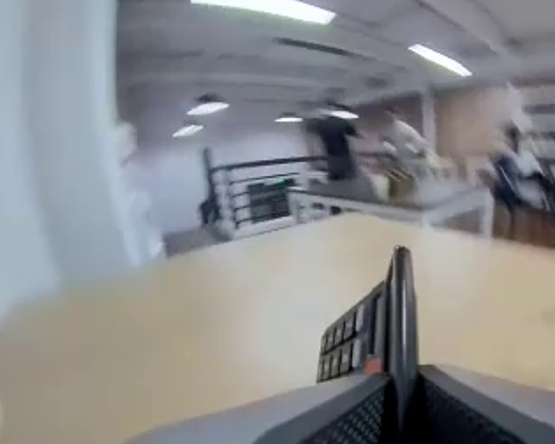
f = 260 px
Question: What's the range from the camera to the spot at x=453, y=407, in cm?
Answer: 5.9

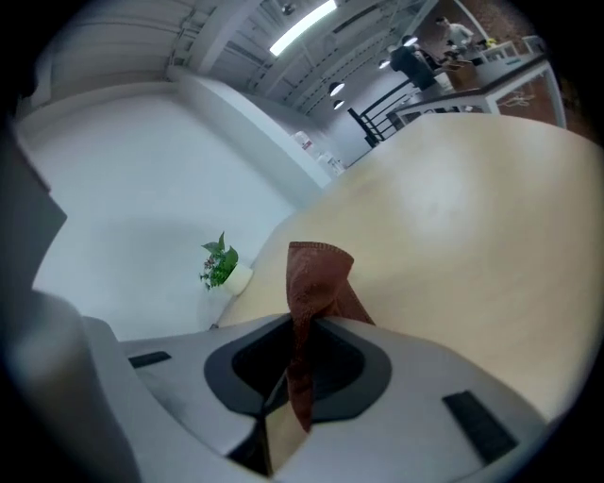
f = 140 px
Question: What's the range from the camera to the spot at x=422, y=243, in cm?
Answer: 13.2

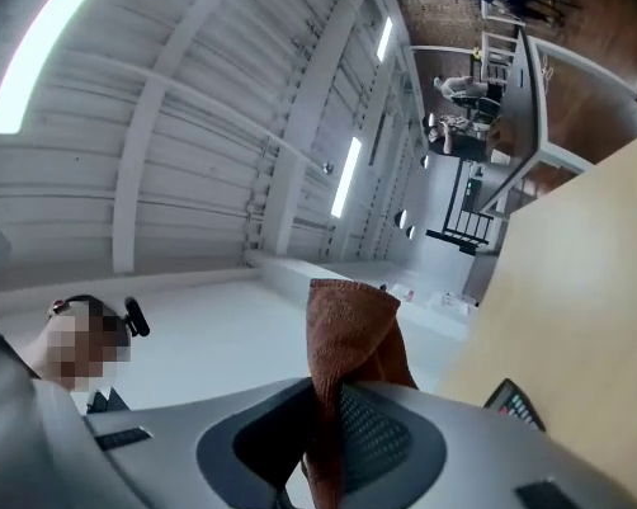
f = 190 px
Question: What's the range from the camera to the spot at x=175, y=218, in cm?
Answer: 157.0

